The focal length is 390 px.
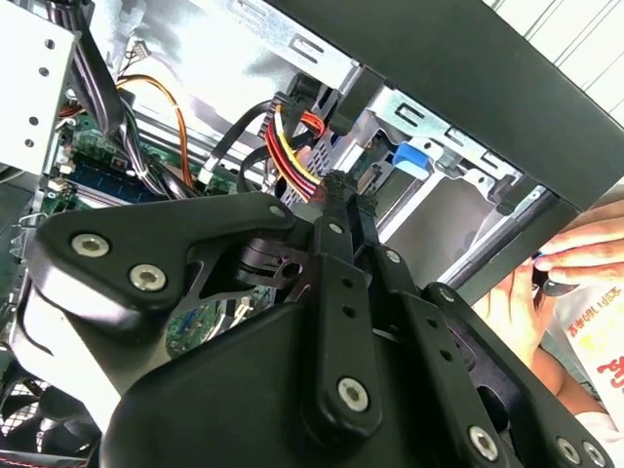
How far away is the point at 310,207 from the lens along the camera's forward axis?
0.443 ft

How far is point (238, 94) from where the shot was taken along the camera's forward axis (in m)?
0.302

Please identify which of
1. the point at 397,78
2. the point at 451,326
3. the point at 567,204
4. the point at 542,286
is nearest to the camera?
the point at 451,326

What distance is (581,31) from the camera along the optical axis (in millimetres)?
300

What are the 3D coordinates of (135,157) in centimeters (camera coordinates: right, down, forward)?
(-10.6, -4.5, 23.3)

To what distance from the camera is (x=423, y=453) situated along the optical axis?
6.7cm

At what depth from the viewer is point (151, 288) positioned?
0.223 ft

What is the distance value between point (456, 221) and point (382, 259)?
14.0 cm

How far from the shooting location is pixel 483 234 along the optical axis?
0.200 metres

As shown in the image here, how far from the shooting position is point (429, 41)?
130 millimetres

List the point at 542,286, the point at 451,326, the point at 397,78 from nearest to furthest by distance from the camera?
1. the point at 451,326
2. the point at 397,78
3. the point at 542,286

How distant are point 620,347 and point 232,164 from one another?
1.977 feet

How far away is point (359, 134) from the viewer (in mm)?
188

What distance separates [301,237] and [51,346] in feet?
0.215

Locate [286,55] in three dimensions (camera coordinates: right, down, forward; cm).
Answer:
(-0.8, -6.0, 13.0)

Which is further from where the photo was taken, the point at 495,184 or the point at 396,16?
the point at 495,184

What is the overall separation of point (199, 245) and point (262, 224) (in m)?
0.020

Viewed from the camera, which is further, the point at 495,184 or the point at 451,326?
the point at 495,184

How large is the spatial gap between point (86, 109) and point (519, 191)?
219mm

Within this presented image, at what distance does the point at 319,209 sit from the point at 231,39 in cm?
20.4

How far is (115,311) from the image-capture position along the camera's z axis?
0.209 feet

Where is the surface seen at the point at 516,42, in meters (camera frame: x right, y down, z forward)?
(0.071, -0.066, 0.132)

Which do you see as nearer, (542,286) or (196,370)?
(196,370)
